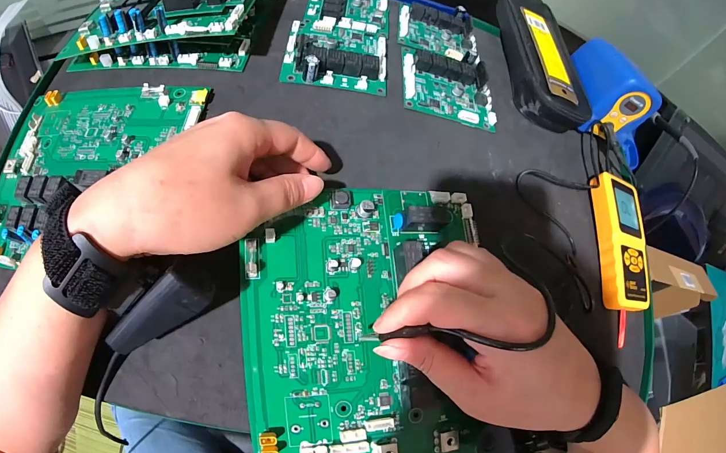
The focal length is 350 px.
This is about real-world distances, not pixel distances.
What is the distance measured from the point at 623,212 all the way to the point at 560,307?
14.0cm

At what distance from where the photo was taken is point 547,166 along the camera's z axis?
331mm

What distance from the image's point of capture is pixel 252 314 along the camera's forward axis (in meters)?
0.21

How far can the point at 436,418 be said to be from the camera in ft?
0.69

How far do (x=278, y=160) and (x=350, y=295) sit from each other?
10.4 cm

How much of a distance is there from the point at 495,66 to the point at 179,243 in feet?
1.27

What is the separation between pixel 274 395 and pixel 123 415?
20.35 inches

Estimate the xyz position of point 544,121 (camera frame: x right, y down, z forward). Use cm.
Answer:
(19.6, -12.1, 33.9)

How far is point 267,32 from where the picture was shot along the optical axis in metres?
0.30

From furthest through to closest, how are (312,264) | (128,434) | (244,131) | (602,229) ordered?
(128,434) > (602,229) > (312,264) > (244,131)

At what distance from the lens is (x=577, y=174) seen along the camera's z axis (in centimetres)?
34.2

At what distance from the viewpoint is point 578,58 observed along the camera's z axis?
0.35 m

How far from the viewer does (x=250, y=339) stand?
0.661 feet

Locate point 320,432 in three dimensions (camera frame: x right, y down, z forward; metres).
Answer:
(-0.026, 0.127, 0.192)

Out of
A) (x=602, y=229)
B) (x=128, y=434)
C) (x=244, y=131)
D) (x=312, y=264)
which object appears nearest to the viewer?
(x=244, y=131)

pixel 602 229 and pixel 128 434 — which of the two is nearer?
pixel 602 229

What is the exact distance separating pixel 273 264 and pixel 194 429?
0.44 m

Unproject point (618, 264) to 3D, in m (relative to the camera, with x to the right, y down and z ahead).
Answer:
(0.250, 0.028, 0.279)

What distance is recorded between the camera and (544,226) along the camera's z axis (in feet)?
0.97

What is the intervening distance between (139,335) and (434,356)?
0.16 meters

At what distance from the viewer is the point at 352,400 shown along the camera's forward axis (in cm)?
20.4

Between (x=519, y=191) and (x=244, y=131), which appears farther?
(x=519, y=191)
